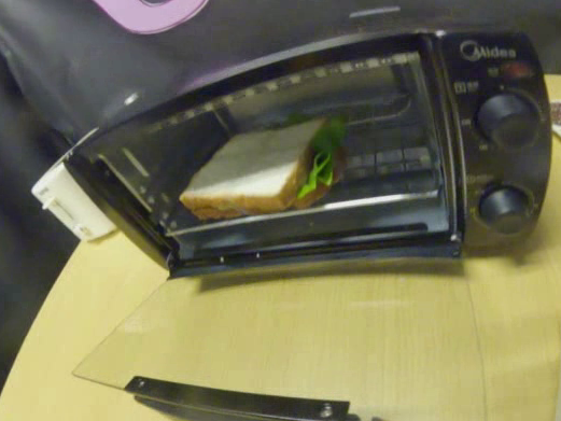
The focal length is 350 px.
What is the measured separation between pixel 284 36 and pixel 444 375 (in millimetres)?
652

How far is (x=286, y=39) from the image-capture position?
597mm

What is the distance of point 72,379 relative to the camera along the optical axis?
0.330m

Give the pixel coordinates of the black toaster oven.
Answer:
(333, 145)

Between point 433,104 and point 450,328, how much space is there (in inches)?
6.70

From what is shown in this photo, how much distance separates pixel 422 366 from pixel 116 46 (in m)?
0.834

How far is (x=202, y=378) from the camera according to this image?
26.4 cm

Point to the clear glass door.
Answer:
[303,352]

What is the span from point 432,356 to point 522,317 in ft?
0.249

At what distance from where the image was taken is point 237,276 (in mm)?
333

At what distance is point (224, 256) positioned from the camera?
0.308 metres

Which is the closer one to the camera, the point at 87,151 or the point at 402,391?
the point at 402,391

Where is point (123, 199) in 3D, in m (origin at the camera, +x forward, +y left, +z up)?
(0.277, 0.130, 0.016)

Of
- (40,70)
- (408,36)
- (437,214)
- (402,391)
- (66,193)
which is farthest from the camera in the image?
(40,70)

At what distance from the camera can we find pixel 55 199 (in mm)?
480

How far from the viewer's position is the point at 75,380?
1.070 feet

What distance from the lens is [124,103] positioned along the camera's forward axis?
0.744 meters

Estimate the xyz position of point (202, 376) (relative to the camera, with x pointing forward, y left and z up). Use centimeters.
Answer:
(26.6, 6.9, -16.0)

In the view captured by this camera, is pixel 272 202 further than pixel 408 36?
Yes
